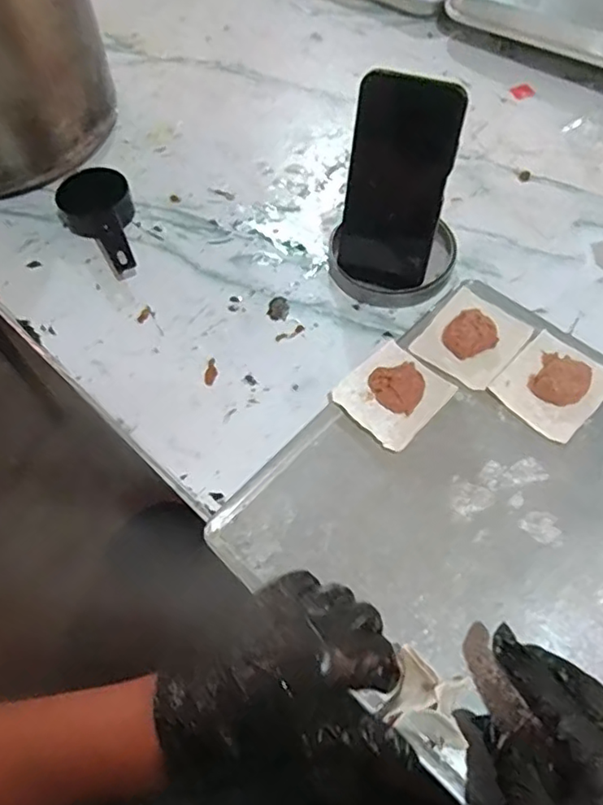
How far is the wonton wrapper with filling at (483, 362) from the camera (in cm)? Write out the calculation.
Edges: (433, 318), (508, 363)
Physical size across the view ≈ 7.3 cm
Size in the image = √((508 − 433)² + (363 − 318)²) = 87 px
Focal length ≈ 600 px
Depth = focal length × physical size / size in the image = 600 × 7.3 / 87 = 50.3 cm
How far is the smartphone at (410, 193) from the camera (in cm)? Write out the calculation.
Edges: (420, 75), (378, 287)
Physical size across the view ≈ 17.2 cm
Size in the image = √((420 − 378)² + (287 − 75)²) = 216 px
Depth = focal length × physical size / size in the image = 600 × 17.2 / 216 = 47.8 cm
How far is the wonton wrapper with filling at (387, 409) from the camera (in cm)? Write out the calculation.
Edges: (360, 364), (427, 424)
Physical size across the view ≈ 7.0 cm
Size in the image = √((427 − 360)² + (424 − 364)²) = 90 px
Depth = focal length × physical size / size in the image = 600 × 7.0 / 90 = 46.7 cm
